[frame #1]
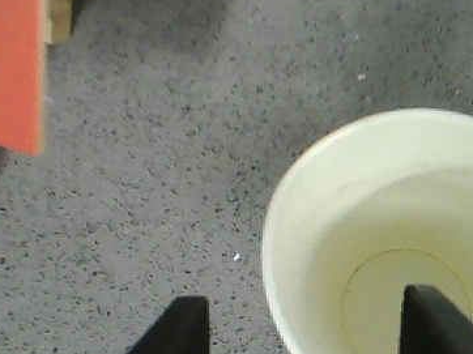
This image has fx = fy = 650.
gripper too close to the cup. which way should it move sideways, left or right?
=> left
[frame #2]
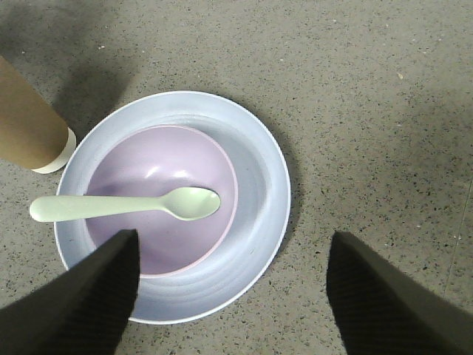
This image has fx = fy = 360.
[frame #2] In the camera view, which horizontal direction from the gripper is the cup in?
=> left
